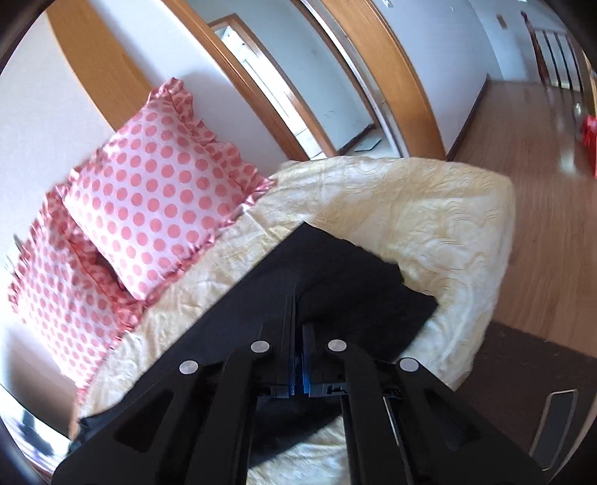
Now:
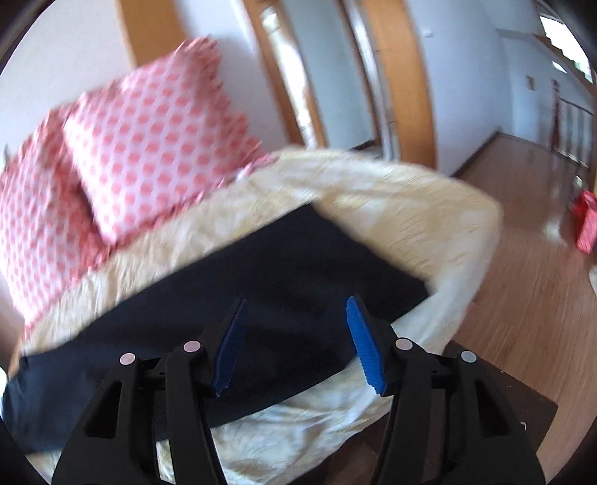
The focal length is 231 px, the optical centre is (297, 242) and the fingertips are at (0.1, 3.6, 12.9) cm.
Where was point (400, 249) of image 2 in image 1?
[411, 263]
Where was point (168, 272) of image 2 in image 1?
[197, 319]
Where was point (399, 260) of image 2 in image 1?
[411, 278]
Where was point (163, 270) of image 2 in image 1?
[192, 321]
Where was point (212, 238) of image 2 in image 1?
[230, 284]
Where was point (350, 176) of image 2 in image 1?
[349, 186]
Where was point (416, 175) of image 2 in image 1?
[414, 168]
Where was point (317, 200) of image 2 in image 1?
[322, 220]
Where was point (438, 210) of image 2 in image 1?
[445, 206]
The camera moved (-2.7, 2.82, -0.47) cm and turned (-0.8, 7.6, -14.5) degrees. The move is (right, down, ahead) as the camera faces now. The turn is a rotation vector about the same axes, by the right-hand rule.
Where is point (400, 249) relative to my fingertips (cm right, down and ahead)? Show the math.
Match in image 1: (411, 263)
Lens distortion: small
With the camera's turn undone = (411, 263) rotated by (0.8, -7.6, 14.5) degrees = (367, 281)
Disparity in x = 367 - 400 = -33 px
Pixels from centre = 367 - 297 = 70 px
Depth = (focal length * move right - pixels from centre * move ahead) / disparity = (231 * (-2.7) - 70 * (-0.47)) / (-33) = (-623.7 - (-32.9)) / (-33) = -590.8 / (-33) = 17.9 cm
Right of the camera ≈ 8.6 cm
Down from the camera ≈ 0.5 cm
Offset = (right, down, depth) - fingertips = (8.6, 0.5, 17.9) - (0.1, 3.6, 12.9) = (8.5, -3.1, 5.0) cm
Is that point where the fingertips would close? no
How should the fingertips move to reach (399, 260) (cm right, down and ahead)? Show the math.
Match in image 1: (411, 278)
Lens distortion: large, but it mostly cancels out here
With the camera's turn undone = (411, 278) rotated by (0.8, -7.6, 14.5) degrees = (364, 295)
Disparity in x = 364 - 399 = -35 px
Pixels from centre = 364 - 297 = 67 px
Depth = (focal length * move right - pixels from centre * move ahead) / disparity = (231 * (-2.7) - 67 * (-0.47)) / (-35) = (-623.7 - (-31.49)) / (-35) = -592.21 / (-35) = 16.9 cm
Right of the camera ≈ 8.0 cm
Down from the camera ≈ 1.4 cm
Offset = (right, down, depth) - fingertips = (8.0, 1.4, 16.9) - (0.1, 3.6, 12.9) = (7.9, -2.2, 4.0) cm
Is that point where the fingertips would close? no
